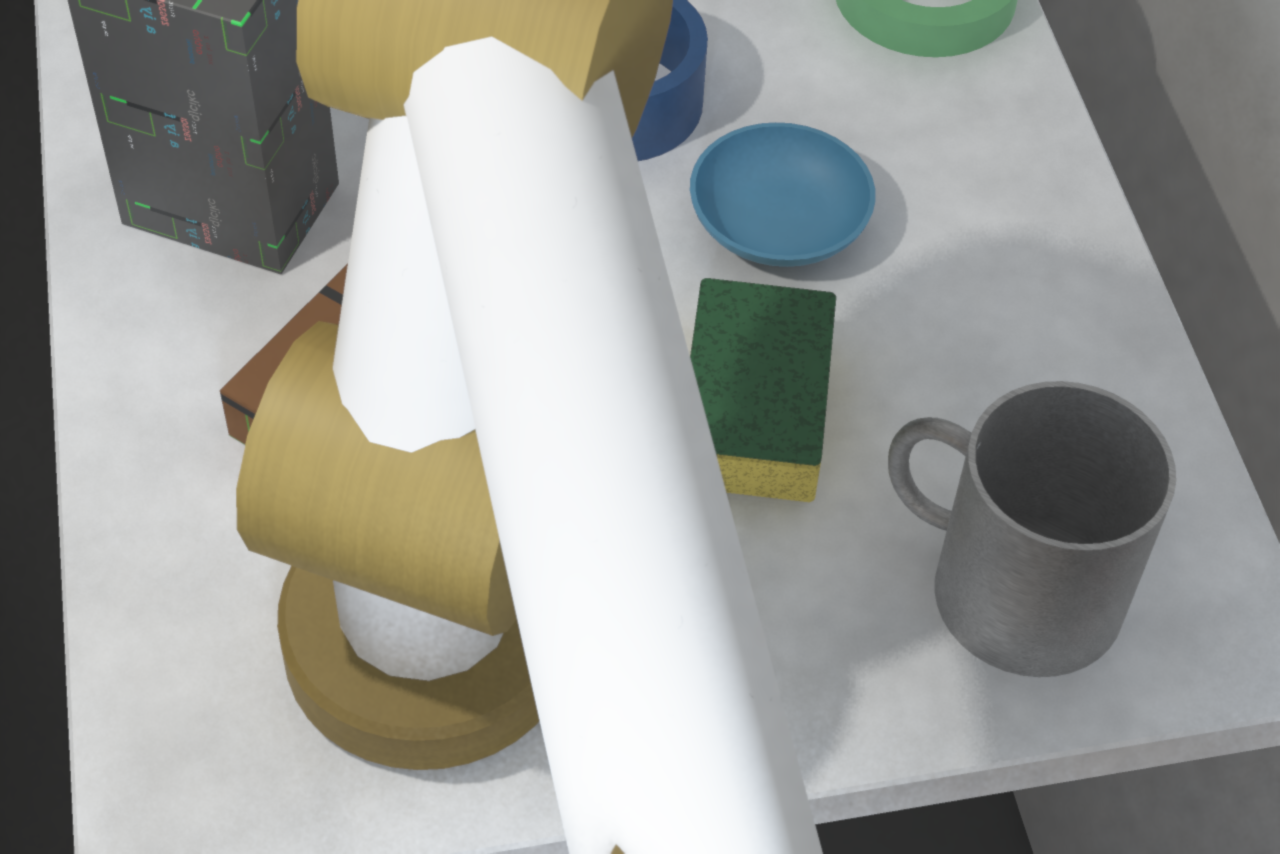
From where this photo was taken, how far away is the sponge near column 764, row 383? (in centimeters) Return JSON.
Answer: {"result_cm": 104.3}
closest to cam between the mug near column 1054, row 490 and pixel column 1261, row 252? Return JSON.
Answer: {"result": "mug near column 1054, row 490"}
Tell me: pixel column 337, row 717 or the bowl near column 782, row 193, which is nearer the camera? Return JSON.
Answer: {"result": "pixel column 337, row 717"}
Can you tell how far pixel column 111, row 76 is from the camera? (in centimeters) Return JSON.
Answer: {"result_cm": 104.6}
Compute the norm of the vector from the bowl near column 782, row 193 to the mug near column 1054, row 490. (in centimeters) Return JSON.
Answer: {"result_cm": 24.1}
Estimate the true distance between pixel column 1261, row 252 and the sponge near column 764, row 383. (in centimeters) Return JSON.
Answer: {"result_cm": 38.1}
From the camera, how far is pixel column 327, row 536? (in centimeters) Return JSON.
Answer: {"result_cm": 85.1}
From the camera, how far is pixel column 285, row 567? (in centimeters) Return JSON.
Answer: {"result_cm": 101.7}
